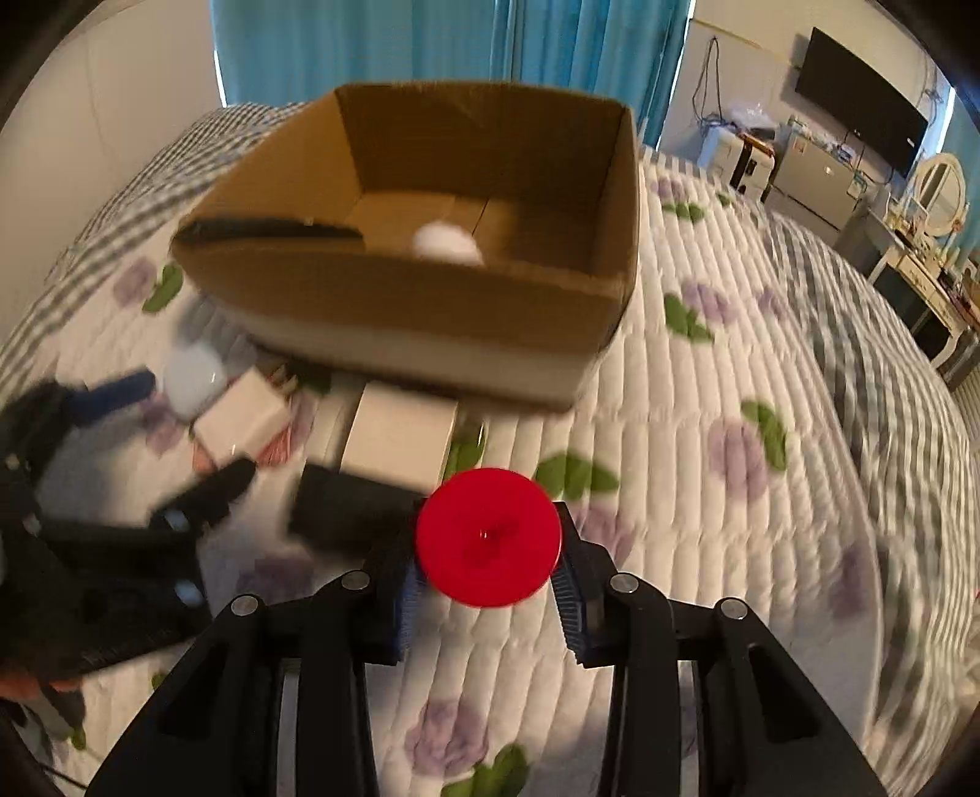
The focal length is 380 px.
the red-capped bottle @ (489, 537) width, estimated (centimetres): 3.5
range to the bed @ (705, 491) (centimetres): 16.5
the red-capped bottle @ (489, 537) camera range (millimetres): 86
